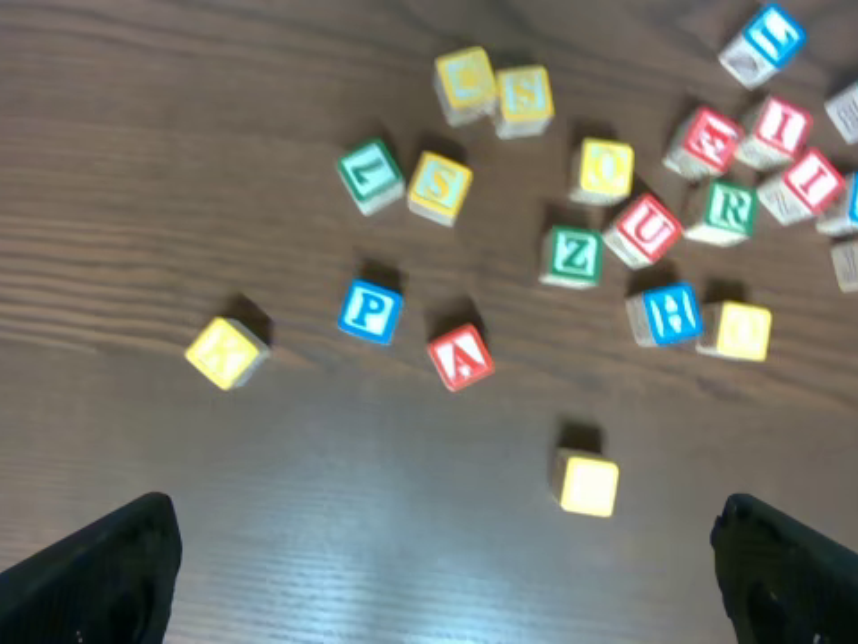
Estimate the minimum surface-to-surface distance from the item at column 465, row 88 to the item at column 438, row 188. Roughly 29 mm.
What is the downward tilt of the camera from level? Roughly 87 degrees.
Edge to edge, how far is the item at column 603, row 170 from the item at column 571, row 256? Roughly 22 mm.
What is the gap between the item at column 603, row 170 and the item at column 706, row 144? Roughly 30 mm.
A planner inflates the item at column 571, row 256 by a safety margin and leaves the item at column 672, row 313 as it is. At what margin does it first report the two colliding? Roughly 28 mm.
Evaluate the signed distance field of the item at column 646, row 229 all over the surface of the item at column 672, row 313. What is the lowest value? Roughly 15 mm.
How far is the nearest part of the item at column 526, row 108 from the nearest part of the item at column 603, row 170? Roughly 23 mm.
